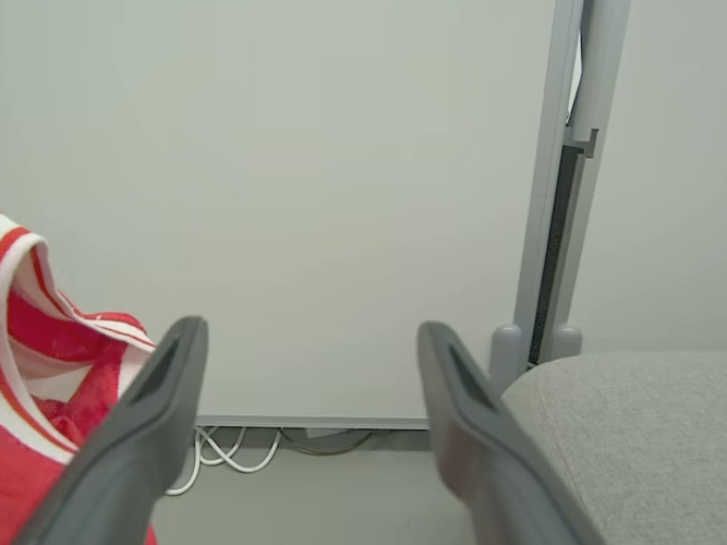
* **point (x=654, y=67)/point (x=625, y=499) farther from lens:** point (x=654, y=67)
* **Distance (point (x=625, y=499), point (x=552, y=298)):** 44.8 centimeters
* **depth to point (x=552, y=298):** 74.2 centimeters
* **est. distance point (x=325, y=16) to point (x=663, y=433):** 51.7 centimeters
* **point (x=325, y=16) distance from viewpoint:** 60.3 centimeters
* **point (x=663, y=433) depth:** 35.8 centimeters
* **point (x=440, y=93) distance from point (x=577, y=204):** 21.9 centimeters
* **point (x=577, y=204) camera distance:** 68.7 centimeters
